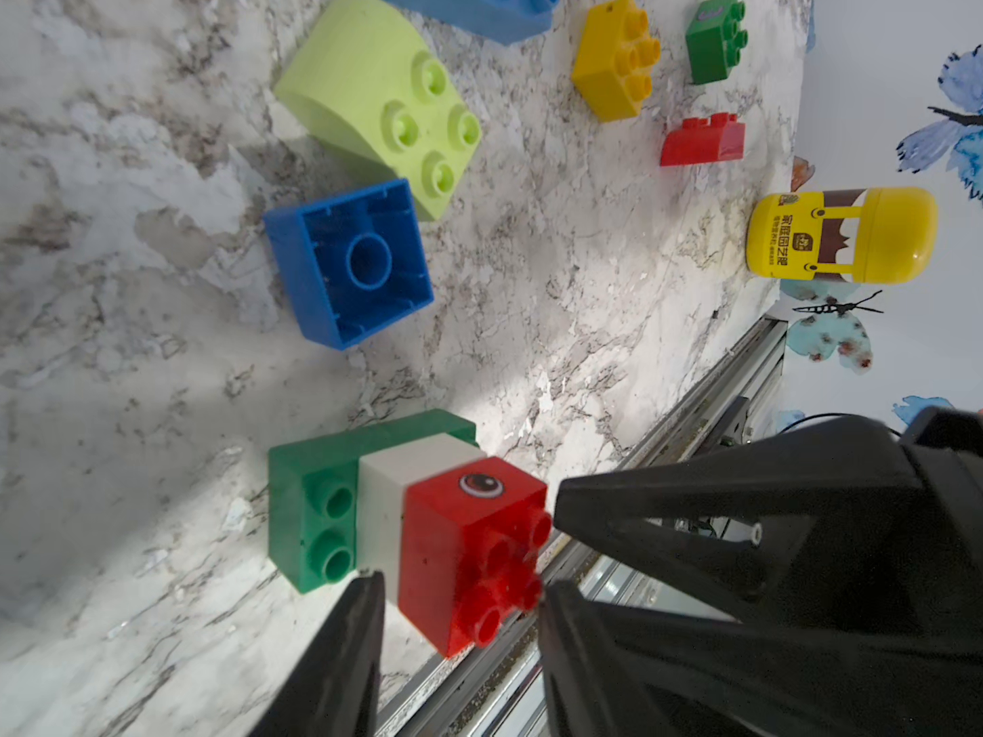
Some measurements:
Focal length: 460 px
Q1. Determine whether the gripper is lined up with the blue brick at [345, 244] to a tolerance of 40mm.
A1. no

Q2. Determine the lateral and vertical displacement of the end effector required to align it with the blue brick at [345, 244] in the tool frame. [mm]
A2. left by 27mm / up by 58mm

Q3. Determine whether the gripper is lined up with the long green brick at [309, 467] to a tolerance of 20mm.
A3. no

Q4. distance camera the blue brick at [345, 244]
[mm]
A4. 109mm

